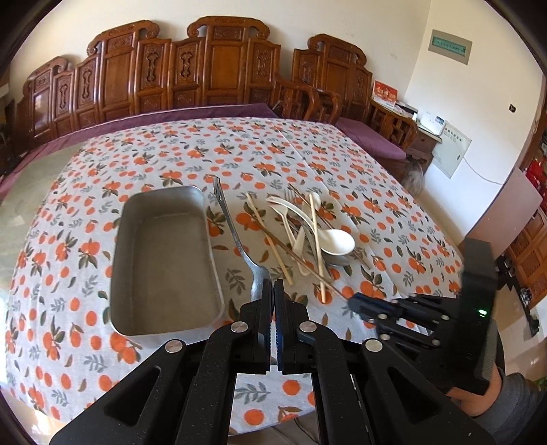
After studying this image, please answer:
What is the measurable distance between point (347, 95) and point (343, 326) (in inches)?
65.21

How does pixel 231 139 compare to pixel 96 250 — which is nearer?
pixel 96 250

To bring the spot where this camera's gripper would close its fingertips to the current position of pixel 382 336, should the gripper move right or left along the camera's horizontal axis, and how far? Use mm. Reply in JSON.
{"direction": "right", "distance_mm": 96}

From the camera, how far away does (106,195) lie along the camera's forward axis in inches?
12.60

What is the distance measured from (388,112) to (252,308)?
167.1cm

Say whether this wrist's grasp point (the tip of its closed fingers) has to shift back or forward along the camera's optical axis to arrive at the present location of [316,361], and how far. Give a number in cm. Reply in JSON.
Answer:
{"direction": "back", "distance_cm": 7.0}

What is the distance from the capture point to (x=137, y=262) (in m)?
0.248

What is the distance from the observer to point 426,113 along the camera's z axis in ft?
4.220

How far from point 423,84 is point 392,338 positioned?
2266 millimetres

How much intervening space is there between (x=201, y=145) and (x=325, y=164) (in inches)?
12.98

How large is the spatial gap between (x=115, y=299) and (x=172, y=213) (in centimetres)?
17.7

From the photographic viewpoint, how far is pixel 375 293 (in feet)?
0.929

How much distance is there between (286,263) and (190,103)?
1.248 m

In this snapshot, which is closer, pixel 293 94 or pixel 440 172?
pixel 293 94

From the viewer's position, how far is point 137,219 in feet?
0.926

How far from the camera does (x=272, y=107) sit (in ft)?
3.835

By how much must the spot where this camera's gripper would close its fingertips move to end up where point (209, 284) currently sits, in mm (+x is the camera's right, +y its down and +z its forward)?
(-80, 30, 122)

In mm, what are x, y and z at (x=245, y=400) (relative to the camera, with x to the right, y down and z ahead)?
(-28, 174, 167)

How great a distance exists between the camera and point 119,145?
0.455m

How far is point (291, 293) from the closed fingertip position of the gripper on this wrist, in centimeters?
14.3

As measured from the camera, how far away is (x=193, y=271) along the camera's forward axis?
0.851 feet

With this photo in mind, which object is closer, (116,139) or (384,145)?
(116,139)

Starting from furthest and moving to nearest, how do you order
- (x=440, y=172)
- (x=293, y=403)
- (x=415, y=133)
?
(x=440, y=172) > (x=415, y=133) > (x=293, y=403)

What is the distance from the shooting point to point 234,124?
61.9 centimetres

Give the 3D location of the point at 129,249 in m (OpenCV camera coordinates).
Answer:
(-0.201, 0.023, 0.243)

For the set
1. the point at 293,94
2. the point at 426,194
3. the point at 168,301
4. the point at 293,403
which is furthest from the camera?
the point at 426,194

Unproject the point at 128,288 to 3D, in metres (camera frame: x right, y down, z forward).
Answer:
(-0.183, 0.070, 0.213)
